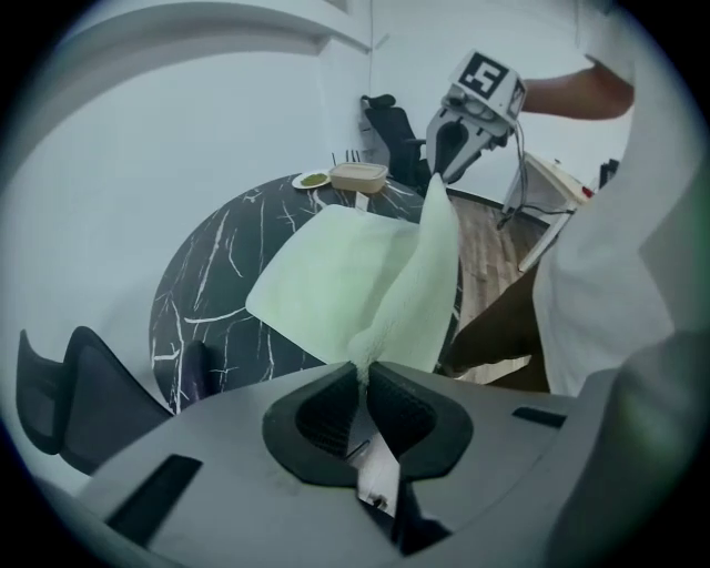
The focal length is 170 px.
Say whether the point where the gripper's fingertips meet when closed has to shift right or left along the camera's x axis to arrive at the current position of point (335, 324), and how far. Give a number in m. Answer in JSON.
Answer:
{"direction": "left", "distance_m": 0.039}

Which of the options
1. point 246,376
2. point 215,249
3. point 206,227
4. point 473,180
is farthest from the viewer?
point 473,180

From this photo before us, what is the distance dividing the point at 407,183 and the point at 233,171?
3.874 feet

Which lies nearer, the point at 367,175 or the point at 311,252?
the point at 311,252

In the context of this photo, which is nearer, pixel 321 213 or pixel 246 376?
pixel 246 376

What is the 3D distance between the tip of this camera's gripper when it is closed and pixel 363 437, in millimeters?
137

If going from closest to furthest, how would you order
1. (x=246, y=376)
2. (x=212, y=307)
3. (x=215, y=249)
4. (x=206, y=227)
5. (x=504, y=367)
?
(x=246, y=376), (x=212, y=307), (x=215, y=249), (x=206, y=227), (x=504, y=367)

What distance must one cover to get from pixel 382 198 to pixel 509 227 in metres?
1.823

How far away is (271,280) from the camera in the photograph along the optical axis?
0.285m

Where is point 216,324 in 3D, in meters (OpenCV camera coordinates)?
(-0.254, 0.077, 0.246)

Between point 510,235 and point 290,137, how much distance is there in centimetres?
201.6

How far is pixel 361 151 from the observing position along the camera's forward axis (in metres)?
1.328

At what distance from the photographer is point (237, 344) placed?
226 millimetres

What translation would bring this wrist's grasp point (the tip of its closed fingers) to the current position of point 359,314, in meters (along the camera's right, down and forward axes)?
(-0.004, -0.006, 0.129)

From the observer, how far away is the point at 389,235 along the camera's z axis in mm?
326

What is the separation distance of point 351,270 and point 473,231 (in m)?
1.559

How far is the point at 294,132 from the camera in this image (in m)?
0.746

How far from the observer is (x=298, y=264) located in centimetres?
30.0

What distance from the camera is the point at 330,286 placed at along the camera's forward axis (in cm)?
26.9

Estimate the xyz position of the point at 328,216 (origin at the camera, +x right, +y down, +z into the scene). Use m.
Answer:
(-0.067, -0.155, 0.378)

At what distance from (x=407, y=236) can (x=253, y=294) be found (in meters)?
0.312

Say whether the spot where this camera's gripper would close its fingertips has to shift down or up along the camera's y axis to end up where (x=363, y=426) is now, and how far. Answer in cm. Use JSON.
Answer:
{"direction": "down", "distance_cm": 11.8}

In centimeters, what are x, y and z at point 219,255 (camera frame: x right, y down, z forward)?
(-34.5, -6.6, 34.6)

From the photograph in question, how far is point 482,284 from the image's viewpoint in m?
1.021

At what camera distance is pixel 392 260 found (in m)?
0.291

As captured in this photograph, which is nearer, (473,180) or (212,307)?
(212,307)

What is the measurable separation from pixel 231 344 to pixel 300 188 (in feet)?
1.542
